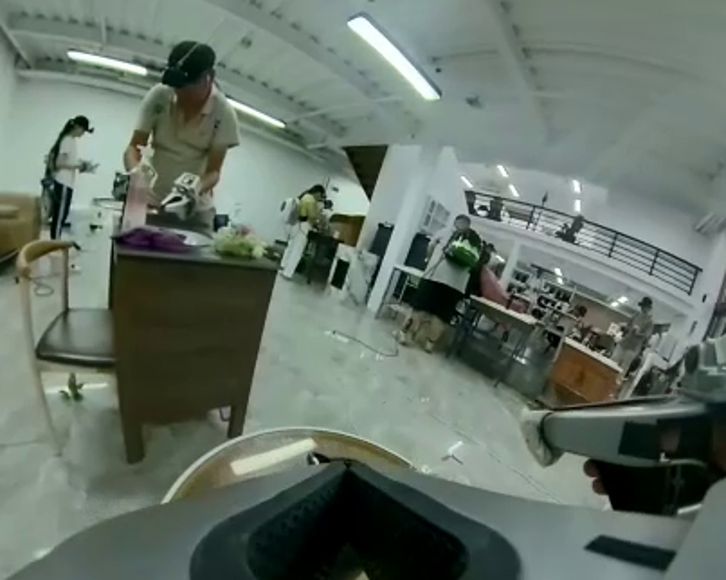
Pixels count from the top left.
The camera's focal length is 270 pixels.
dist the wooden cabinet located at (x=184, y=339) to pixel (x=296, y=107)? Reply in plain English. Around 465.7 cm, point to point.
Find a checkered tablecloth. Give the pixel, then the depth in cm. I'd need a view that shows the checkered tablecloth, and this one doesn't.
